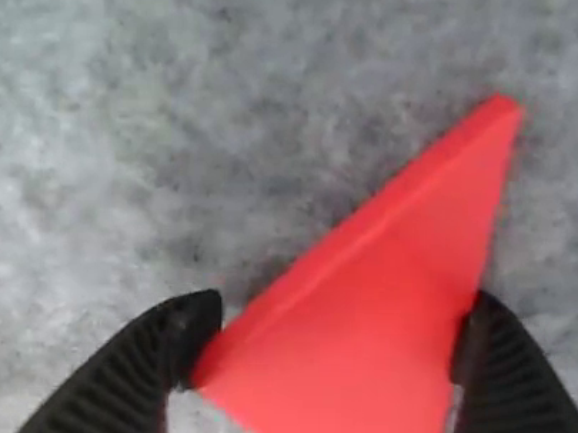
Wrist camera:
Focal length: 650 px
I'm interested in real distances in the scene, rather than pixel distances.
Q1. What is the Euclidean distance between the spot at pixel (411, 299) and the spot at pixel (9, 332)? Roughly is fine.
A1. The spot at pixel (9, 332) lies at a distance from the spot at pixel (411, 299) of about 3 in.

Q2. What depth would a depth sensor at the camera report for the spot at pixel (270, 256)? Roughly is fine.
A2. In camera coordinates, the spot at pixel (270, 256) has a depth of 5 in.

Q3. Depth reading at the spot at pixel (9, 332)? Roughly is fine.
A3. The distance from the camera to the spot at pixel (9, 332) is 5 in.

Q4. Report the depth value at the spot at pixel (157, 187). Roughly is fine.
A4. The range from the camera to the spot at pixel (157, 187) is 4 in.

